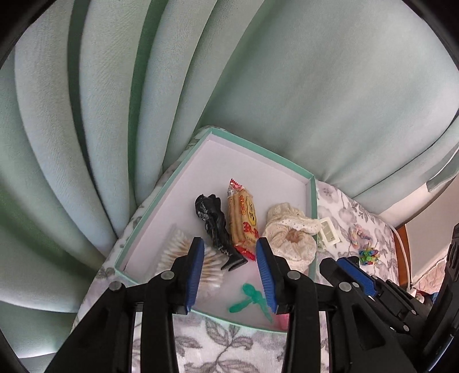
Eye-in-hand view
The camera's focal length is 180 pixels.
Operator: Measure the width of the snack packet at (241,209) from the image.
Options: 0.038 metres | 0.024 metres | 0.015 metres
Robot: 0.038 metres
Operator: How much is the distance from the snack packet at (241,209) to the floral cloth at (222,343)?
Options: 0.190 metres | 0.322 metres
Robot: 0.190 metres
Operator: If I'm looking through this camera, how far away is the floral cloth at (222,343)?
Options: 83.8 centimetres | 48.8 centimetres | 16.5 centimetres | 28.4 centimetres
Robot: 16.5 centimetres
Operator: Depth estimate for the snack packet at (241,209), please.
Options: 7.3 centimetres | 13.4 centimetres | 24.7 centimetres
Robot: 24.7 centimetres
